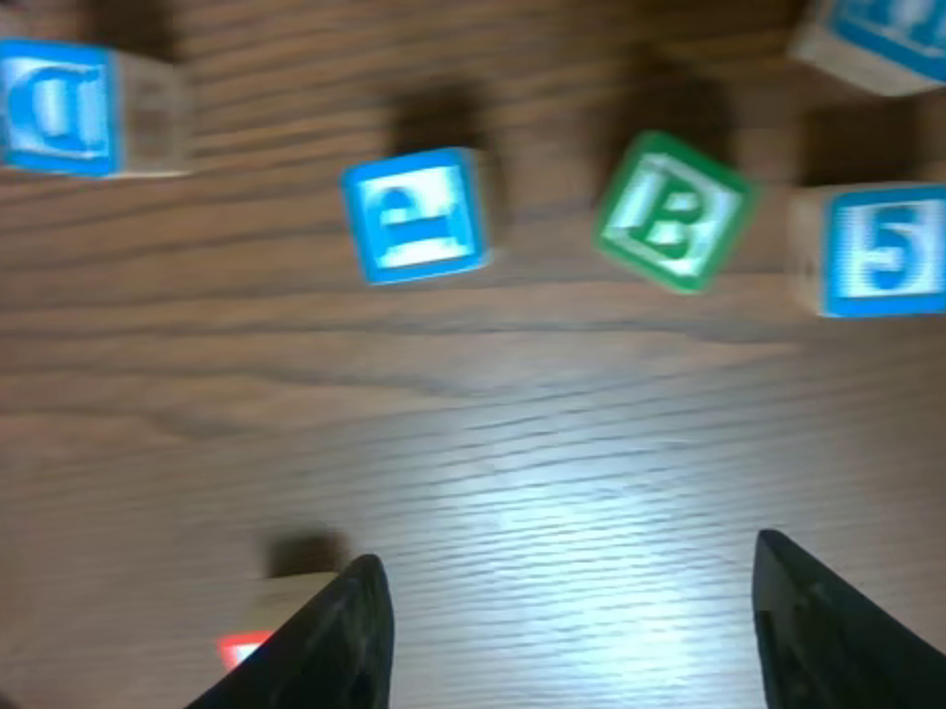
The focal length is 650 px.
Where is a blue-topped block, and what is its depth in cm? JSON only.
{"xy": [412, 203], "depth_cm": 15.9}
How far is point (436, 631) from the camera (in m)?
0.23
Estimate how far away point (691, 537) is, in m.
0.21
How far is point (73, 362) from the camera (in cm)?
21.2
